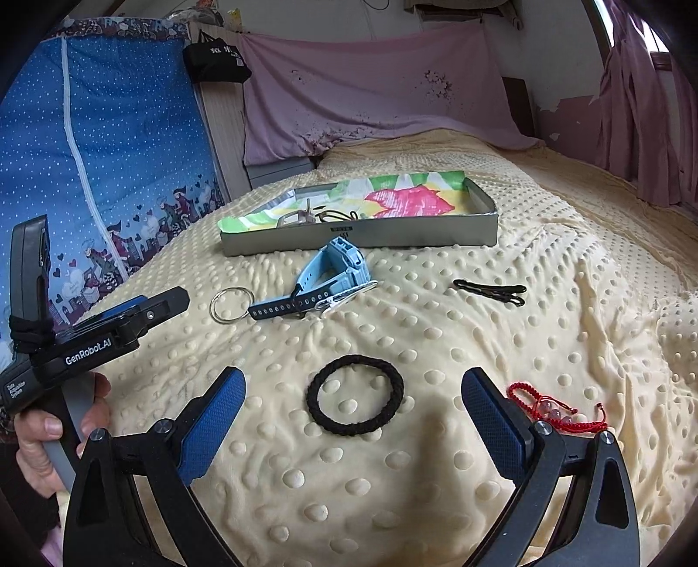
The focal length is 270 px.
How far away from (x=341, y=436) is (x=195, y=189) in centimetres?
123.9

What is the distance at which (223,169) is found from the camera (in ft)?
4.175

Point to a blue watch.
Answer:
[325, 281]

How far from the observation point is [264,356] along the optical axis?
0.181 m

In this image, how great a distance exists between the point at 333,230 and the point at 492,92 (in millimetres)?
1791

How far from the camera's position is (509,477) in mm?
57

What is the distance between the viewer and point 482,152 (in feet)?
2.755

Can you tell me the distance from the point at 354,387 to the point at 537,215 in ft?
1.181

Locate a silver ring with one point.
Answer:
(231, 304)

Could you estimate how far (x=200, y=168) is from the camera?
3.338ft

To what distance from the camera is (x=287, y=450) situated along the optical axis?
0.118 metres

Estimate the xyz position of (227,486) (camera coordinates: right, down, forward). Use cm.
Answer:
(-6.5, 10.1, 10.3)

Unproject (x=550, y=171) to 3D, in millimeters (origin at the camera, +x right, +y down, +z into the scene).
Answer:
(800, -494, 769)

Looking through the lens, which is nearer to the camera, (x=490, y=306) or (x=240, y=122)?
(x=490, y=306)

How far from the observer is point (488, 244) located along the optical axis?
0.247 m

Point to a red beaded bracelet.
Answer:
(556,408)

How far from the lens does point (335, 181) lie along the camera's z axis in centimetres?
62.1

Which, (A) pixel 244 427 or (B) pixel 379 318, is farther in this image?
(B) pixel 379 318

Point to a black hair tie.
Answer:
(354, 400)

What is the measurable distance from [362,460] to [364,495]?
1.8cm

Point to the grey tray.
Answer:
(362,233)

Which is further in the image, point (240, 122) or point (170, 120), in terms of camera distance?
point (240, 122)
